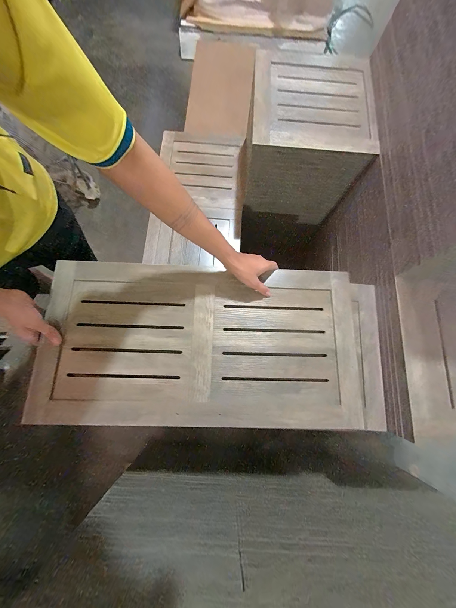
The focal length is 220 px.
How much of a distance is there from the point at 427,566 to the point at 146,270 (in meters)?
1.114

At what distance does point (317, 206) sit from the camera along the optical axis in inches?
33.28

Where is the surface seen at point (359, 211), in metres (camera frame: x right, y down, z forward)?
(0.450, -0.317, 0.742)

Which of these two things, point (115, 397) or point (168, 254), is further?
point (168, 254)

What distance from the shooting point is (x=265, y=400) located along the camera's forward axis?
51.3cm

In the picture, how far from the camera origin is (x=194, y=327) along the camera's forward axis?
1.789ft

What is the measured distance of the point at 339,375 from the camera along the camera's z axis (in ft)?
1.771

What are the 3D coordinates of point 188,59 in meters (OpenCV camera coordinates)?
(-0.291, -1.825, 1.622)

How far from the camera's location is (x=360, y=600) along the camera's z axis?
0.429 metres

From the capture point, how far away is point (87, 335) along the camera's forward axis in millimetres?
525

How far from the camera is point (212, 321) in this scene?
552 millimetres

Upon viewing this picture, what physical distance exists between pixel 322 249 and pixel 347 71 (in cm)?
58.0

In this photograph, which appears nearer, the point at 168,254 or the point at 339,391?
the point at 339,391

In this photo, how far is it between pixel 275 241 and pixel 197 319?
64.9 cm

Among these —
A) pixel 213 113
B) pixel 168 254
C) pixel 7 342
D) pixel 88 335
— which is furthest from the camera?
pixel 213 113

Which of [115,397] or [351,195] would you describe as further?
[351,195]

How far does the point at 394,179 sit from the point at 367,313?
0.390 m

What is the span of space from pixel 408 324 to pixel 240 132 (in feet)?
5.765

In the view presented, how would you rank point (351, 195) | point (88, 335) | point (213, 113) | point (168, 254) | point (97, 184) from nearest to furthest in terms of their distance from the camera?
point (88, 335) → point (351, 195) → point (168, 254) → point (97, 184) → point (213, 113)

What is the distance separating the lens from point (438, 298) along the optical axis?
0.550m

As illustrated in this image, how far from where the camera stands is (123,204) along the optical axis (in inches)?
58.96

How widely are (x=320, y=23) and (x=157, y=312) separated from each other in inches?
100.15

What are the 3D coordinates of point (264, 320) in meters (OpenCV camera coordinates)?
(0.094, 0.043, 0.560)
